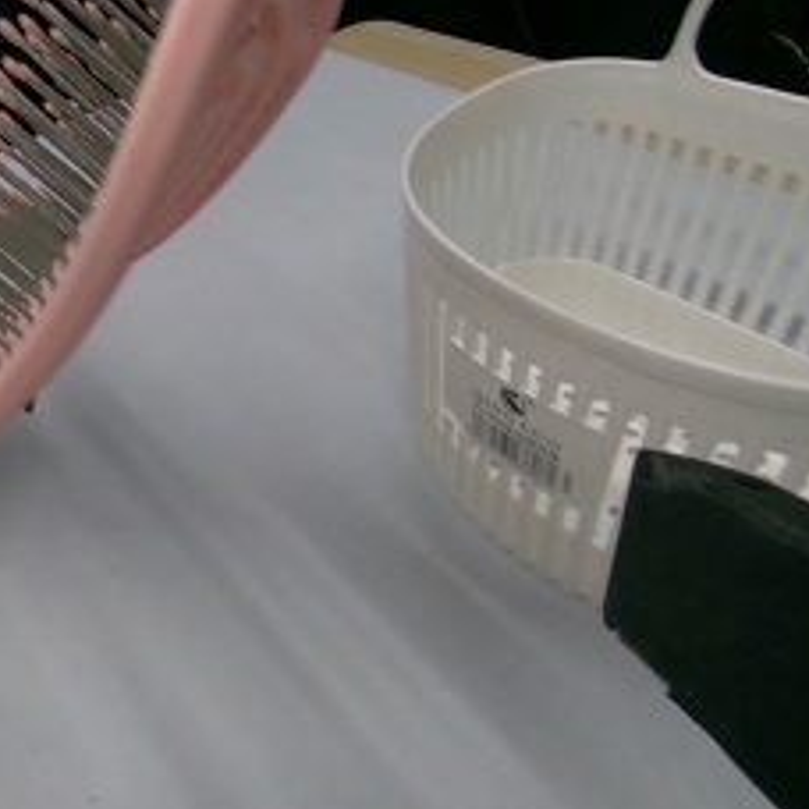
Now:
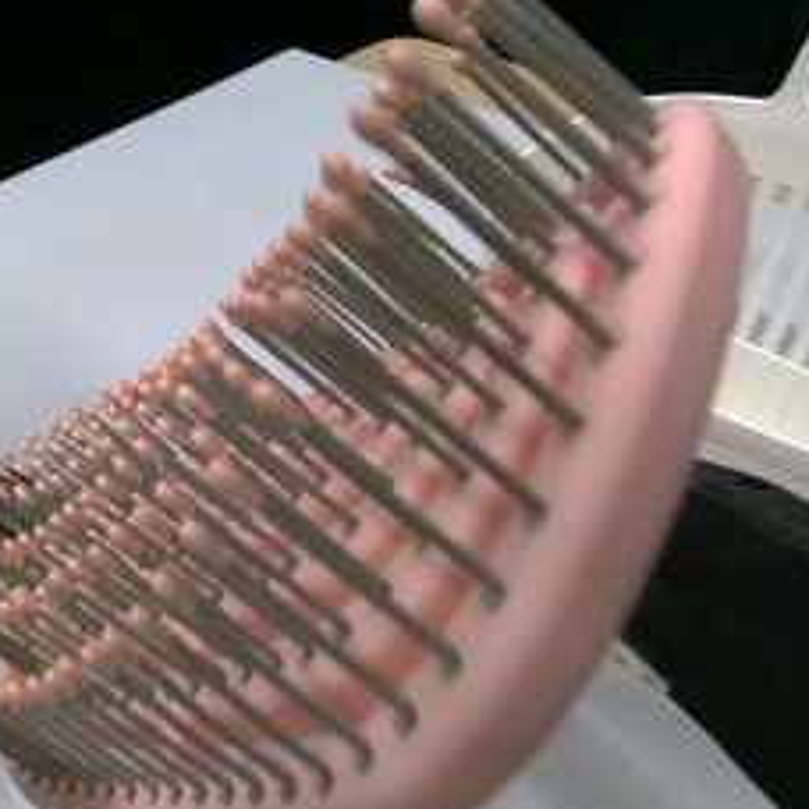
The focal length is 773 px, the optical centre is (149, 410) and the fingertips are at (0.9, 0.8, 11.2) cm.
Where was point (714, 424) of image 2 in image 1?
[563, 328]
